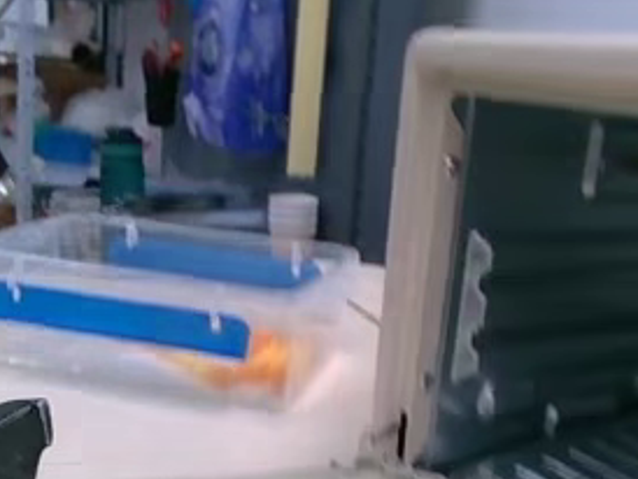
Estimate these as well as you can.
Ranking point (264, 242) and point (529, 377) by distance from the camera, which comes out farther?
(A) point (529, 377)
(B) point (264, 242)
B
Let me know the depth of point (476, 319).
(A) 220 millimeters
(B) 335 millimeters
B
depth from camera for point (259, 368)
(A) 111 millimeters
(B) 241 millimeters
(C) 525 millimeters
C
